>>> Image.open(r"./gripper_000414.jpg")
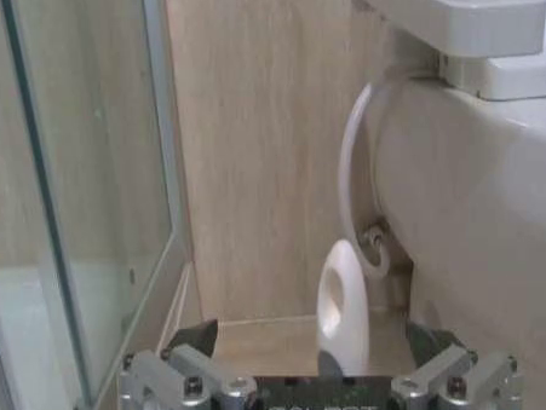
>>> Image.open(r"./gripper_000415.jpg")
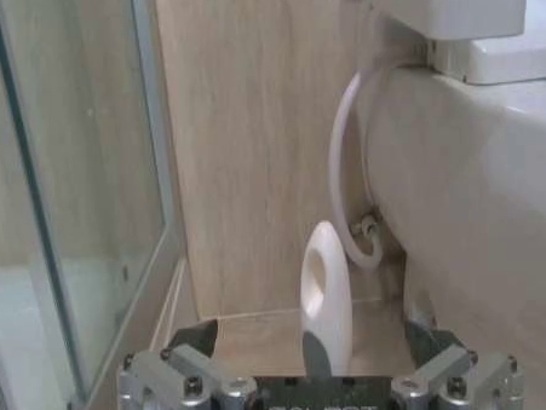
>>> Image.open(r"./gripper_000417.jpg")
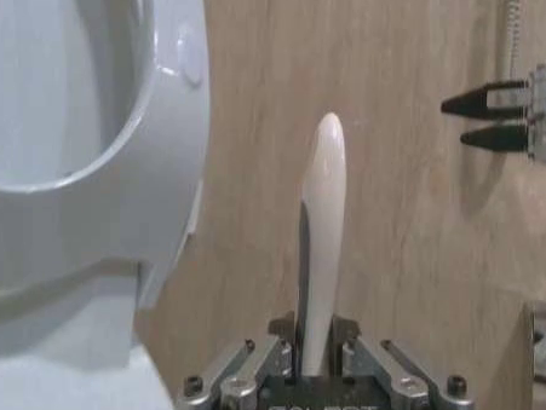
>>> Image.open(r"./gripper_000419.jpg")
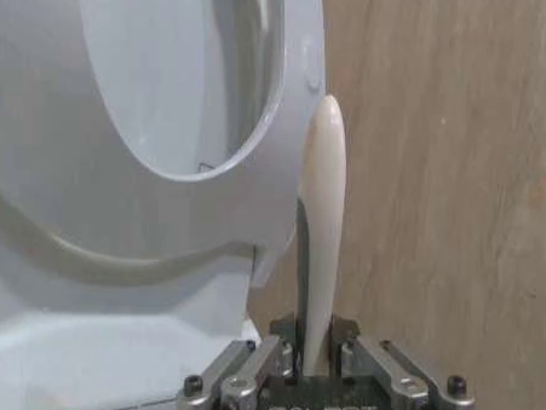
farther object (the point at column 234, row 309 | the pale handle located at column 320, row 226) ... The point at column 234, row 309.
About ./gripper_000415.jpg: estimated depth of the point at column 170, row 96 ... 68.1 cm.
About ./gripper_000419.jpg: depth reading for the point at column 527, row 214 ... 58.5 cm.
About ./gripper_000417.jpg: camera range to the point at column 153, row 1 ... 37.5 cm.
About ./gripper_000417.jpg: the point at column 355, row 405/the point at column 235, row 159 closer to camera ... The point at column 355, row 405.
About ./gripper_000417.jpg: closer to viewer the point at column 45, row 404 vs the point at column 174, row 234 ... The point at column 45, row 404.
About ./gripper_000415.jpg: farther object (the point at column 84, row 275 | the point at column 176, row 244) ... The point at column 176, row 244.
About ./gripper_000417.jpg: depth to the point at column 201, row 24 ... 42.9 cm.
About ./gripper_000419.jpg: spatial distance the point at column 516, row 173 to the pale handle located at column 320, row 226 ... 57.4 cm.
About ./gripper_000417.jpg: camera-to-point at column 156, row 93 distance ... 36.9 cm.
